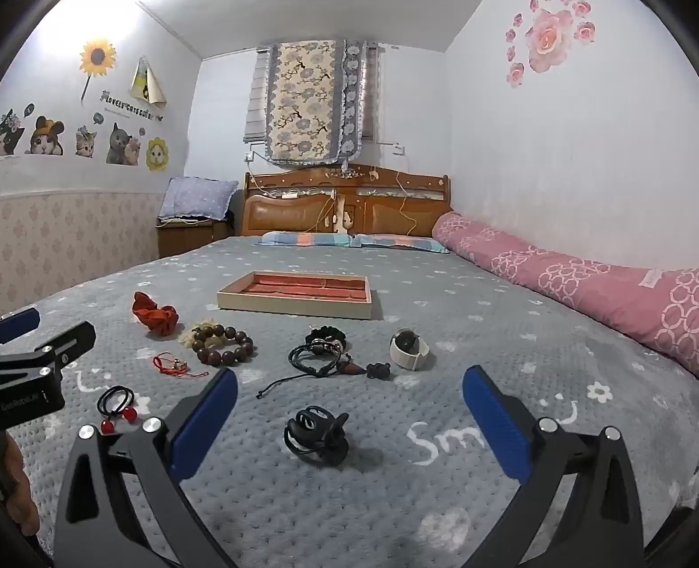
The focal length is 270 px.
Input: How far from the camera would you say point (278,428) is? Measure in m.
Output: about 0.23 m
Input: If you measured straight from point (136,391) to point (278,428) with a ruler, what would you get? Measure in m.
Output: about 0.19 m
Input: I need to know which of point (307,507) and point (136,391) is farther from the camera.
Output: point (136,391)
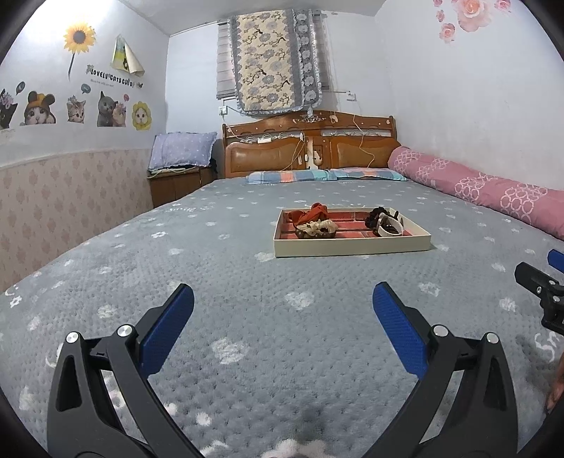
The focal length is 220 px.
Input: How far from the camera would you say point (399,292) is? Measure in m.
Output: about 0.27 m
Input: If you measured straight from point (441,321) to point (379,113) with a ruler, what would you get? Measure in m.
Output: about 2.33 m
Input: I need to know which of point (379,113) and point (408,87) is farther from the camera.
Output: point (379,113)
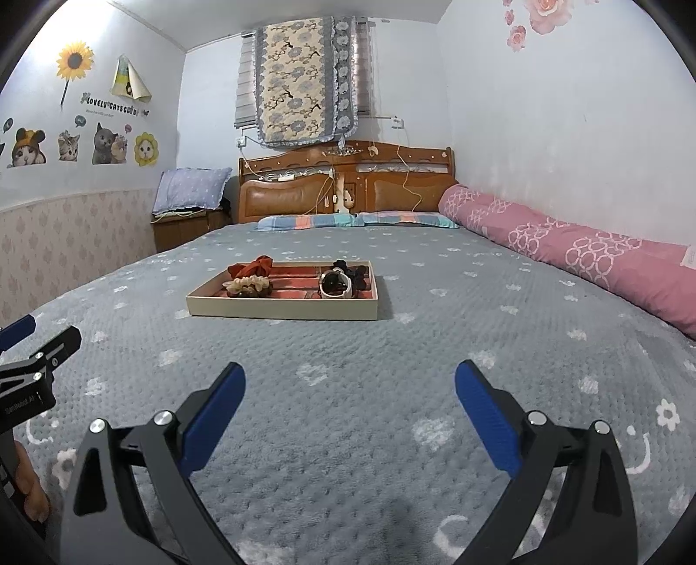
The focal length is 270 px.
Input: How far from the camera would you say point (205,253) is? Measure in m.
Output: about 0.98 m
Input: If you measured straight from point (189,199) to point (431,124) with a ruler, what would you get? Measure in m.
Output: about 2.08 m
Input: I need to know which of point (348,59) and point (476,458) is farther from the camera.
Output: point (348,59)
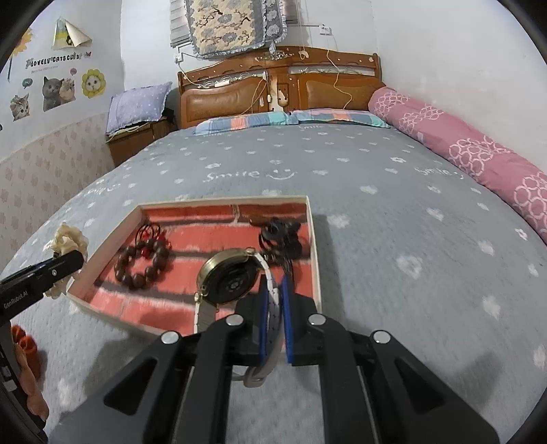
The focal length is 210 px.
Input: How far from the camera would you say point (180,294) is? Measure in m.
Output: about 0.22 m
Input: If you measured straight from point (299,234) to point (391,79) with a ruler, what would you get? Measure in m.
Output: about 1.74 m
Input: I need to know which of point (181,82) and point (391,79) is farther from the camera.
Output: point (181,82)
